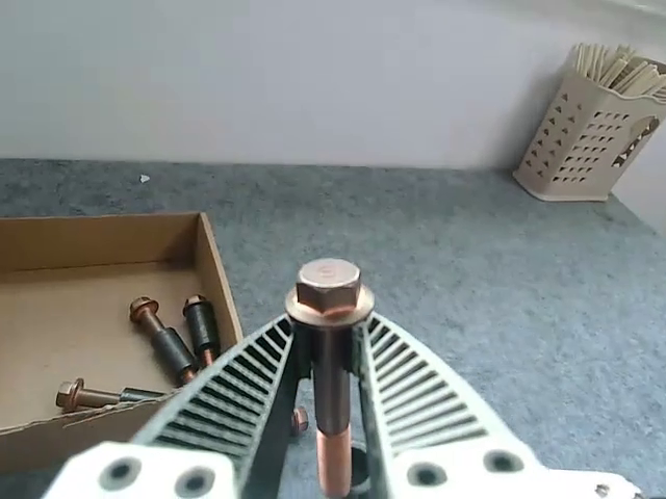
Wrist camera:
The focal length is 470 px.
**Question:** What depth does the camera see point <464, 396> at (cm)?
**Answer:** I'd estimate 9.3 centimeters.

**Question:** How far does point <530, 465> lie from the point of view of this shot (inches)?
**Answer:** Approximately 2.9 inches.

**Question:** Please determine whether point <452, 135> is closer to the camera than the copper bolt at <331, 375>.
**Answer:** No

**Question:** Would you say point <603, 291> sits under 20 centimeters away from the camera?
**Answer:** No

